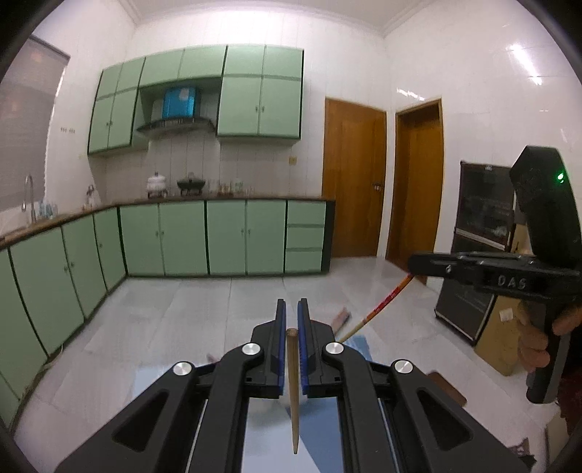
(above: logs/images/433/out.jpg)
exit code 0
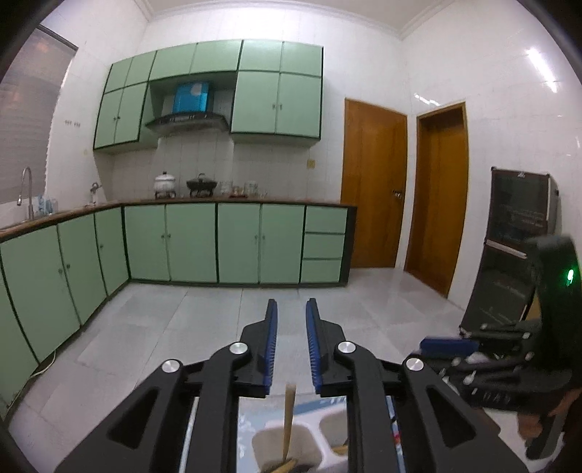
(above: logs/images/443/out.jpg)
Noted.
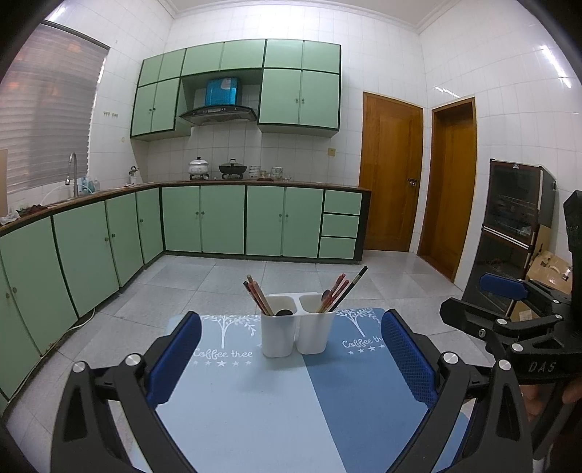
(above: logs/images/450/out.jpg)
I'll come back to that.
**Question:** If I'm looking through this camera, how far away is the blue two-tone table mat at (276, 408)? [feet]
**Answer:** approximately 1.0 ft

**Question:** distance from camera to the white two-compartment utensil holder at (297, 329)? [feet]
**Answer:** approximately 1.4 ft

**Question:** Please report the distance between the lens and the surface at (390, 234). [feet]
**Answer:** approximately 9.1 ft

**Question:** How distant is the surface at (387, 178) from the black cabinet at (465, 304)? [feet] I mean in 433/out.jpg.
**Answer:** approximately 6.5 ft

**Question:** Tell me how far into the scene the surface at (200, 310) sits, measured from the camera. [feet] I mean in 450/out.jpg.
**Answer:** approximately 4.5 ft

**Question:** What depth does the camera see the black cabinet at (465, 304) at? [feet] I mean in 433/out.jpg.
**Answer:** approximately 4.0 ft

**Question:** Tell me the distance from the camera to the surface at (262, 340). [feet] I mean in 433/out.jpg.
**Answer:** approximately 0.3 ft

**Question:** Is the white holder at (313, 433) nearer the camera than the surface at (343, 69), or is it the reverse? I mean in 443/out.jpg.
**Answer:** the white holder at (313, 433)

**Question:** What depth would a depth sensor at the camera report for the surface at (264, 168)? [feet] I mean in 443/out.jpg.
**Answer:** approximately 7.3 ft

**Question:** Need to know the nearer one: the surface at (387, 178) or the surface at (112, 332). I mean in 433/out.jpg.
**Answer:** the surface at (112, 332)

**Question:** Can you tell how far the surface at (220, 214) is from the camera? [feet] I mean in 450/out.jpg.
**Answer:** approximately 6.9 ft

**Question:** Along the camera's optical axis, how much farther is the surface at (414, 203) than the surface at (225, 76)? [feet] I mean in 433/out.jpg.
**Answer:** approximately 2.7 ft

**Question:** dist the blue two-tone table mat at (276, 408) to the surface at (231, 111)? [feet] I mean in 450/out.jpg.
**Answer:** approximately 7.5 ft

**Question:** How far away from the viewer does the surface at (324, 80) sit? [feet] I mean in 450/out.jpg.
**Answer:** approximately 5.8 ft

